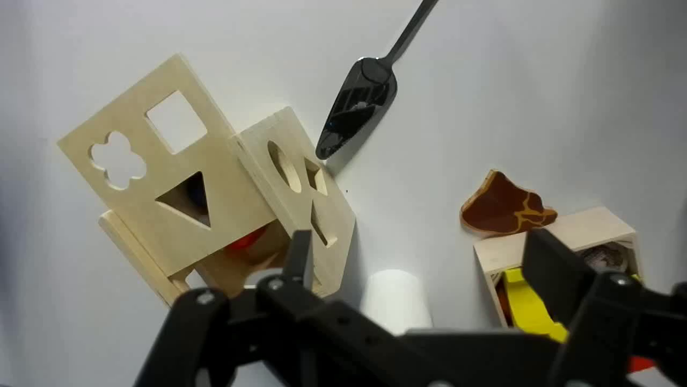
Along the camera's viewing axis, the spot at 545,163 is 38.3 cm out.
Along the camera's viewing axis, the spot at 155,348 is 9.0 cm out.
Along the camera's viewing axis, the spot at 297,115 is 40.4 cm out.
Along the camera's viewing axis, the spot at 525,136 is 37.7 cm out.
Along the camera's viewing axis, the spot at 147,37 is 39.6 cm out.
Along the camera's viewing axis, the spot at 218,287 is 37.9 cm out.
